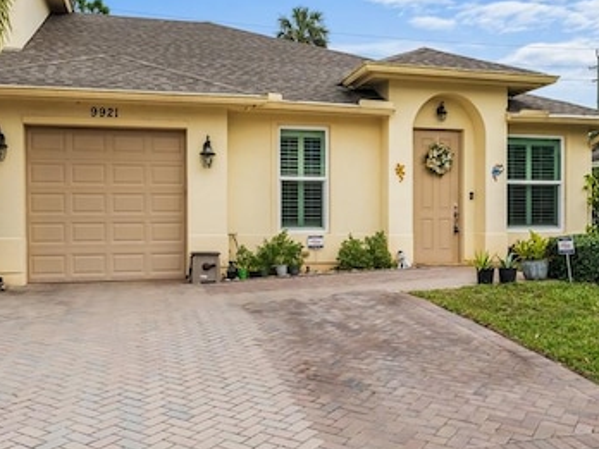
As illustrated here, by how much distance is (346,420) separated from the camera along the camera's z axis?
4.11m

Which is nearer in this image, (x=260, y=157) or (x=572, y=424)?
(x=572, y=424)

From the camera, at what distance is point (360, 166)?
11.9m

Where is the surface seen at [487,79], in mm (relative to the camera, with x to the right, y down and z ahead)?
(3752, -2874, 11826)

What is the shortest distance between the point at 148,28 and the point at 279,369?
12.3 m

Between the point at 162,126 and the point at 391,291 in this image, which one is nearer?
the point at 391,291

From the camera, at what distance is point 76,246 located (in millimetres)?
10314

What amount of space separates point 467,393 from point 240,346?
7.77 feet

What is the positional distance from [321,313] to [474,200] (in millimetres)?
6209

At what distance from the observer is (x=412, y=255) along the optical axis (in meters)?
11.9

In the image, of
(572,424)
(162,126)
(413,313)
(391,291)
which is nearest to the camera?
(572,424)

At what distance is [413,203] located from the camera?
1206 centimetres

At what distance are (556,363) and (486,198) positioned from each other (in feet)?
23.5

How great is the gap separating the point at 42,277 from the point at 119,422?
6.87 m

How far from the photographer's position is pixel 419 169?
12146 mm

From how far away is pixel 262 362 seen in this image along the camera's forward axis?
5.51 m

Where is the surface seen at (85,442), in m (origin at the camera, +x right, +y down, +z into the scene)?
(-1.32, 1.35, 3.72)

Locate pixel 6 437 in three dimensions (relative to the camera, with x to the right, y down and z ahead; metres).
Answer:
(-1.85, 1.34, 3.79)

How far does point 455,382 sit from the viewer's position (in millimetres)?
4909

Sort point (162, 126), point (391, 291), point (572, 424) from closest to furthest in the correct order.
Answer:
point (572, 424) → point (391, 291) → point (162, 126)

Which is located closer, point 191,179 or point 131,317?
point 131,317

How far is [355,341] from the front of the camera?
617cm

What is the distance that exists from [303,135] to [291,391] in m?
7.53
